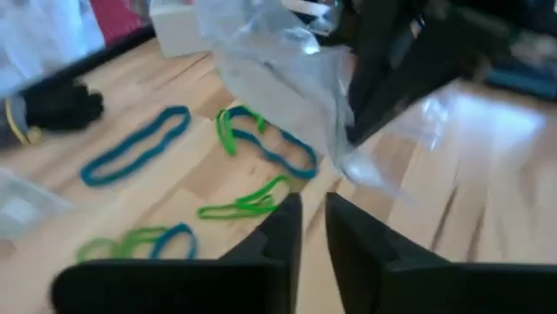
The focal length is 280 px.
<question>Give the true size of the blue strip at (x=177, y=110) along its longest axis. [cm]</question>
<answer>The overall length of the blue strip at (x=177, y=110) works out to 15.5 cm.</answer>
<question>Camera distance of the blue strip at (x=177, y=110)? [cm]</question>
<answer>In camera coordinates, the blue strip at (x=177, y=110) has a depth of 41.1 cm.</answer>
